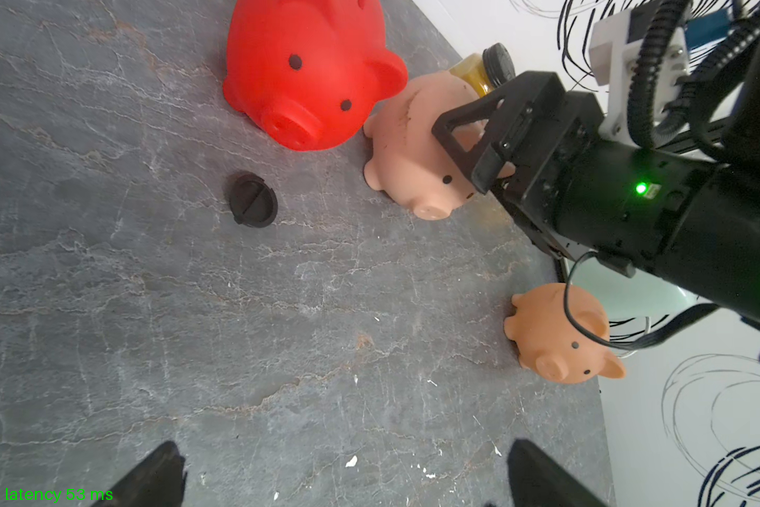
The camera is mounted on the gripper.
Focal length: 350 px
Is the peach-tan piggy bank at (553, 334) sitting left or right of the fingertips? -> right
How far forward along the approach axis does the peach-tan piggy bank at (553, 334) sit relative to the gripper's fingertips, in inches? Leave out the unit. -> 10.2
